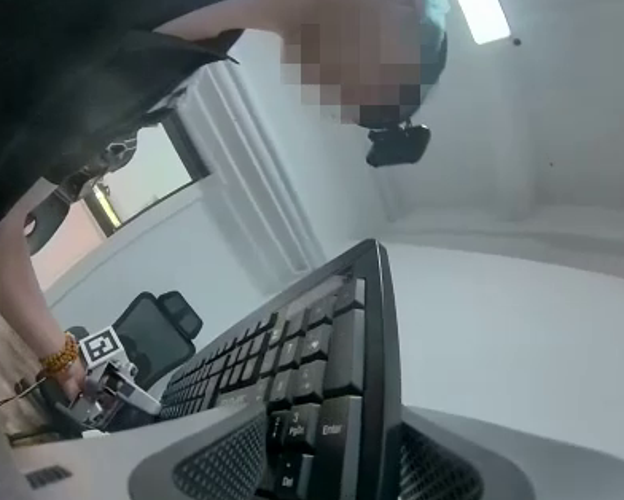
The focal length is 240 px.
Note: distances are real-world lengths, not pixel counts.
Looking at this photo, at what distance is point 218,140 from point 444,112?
1.825 meters

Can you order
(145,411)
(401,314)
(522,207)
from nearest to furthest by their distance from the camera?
(145,411) → (401,314) → (522,207)

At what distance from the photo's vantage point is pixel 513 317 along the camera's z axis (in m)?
0.766

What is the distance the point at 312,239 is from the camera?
168.3cm

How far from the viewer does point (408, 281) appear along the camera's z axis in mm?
1324

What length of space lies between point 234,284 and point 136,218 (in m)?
0.887

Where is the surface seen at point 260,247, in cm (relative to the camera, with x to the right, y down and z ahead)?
(-44.1, -2.5, 204.4)

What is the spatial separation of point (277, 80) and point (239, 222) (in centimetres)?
126.8

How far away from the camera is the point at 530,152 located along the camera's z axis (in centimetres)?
138.5

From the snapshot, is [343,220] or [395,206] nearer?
[343,220]

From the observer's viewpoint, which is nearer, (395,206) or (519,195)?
(519,195)

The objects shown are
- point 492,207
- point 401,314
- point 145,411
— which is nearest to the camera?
point 145,411

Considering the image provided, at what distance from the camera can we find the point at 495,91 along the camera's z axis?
53.88 inches

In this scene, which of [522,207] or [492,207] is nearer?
[522,207]

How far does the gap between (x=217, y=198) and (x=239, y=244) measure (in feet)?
1.326

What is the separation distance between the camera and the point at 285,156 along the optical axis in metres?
1.524

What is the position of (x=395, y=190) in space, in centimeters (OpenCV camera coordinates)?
(91.2, -67.7, 257.4)

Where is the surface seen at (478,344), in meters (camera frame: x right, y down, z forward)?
(0.640, 0.346, 0.751)

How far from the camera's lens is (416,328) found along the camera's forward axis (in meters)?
0.976

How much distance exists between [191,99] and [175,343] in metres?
1.782

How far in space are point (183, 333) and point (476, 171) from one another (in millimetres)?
2639

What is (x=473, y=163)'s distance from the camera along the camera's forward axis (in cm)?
180.1

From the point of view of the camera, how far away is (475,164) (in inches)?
70.76
